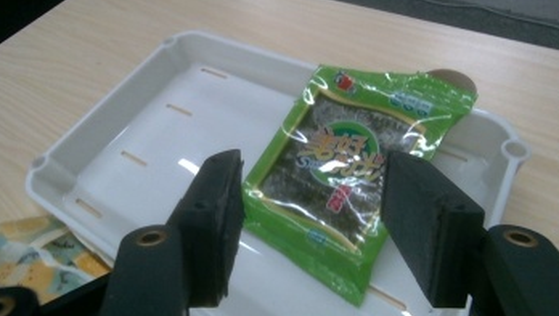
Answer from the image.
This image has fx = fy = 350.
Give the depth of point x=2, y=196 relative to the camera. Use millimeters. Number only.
325
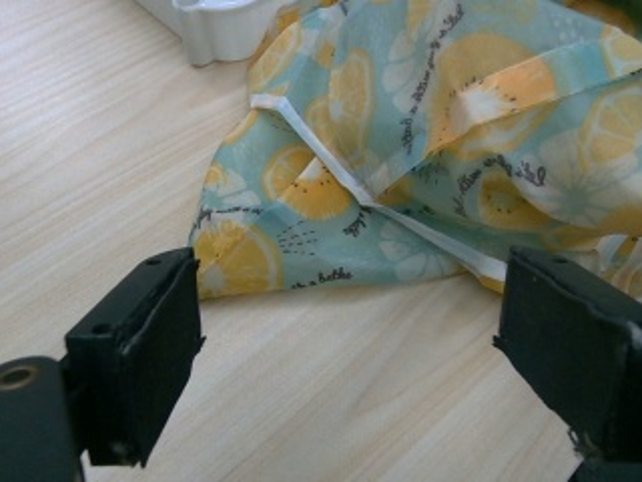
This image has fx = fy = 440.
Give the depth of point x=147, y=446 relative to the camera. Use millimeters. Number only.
74
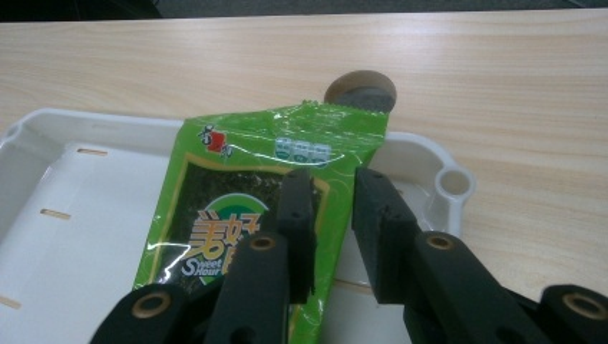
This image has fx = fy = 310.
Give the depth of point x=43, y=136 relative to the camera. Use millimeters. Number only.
254
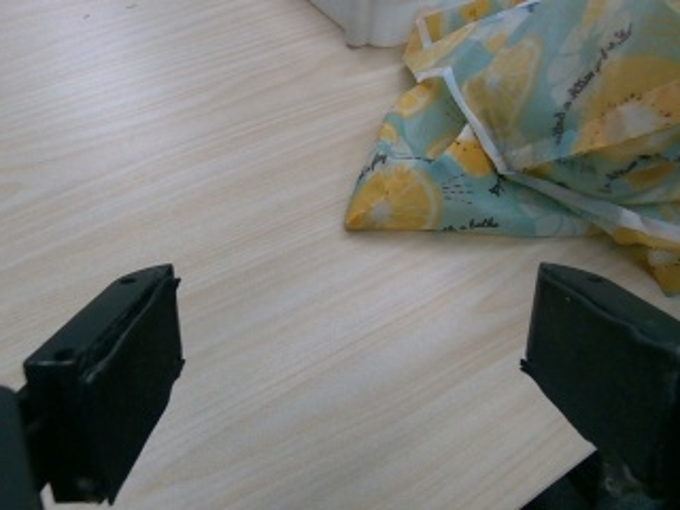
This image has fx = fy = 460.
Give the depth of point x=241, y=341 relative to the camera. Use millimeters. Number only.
189
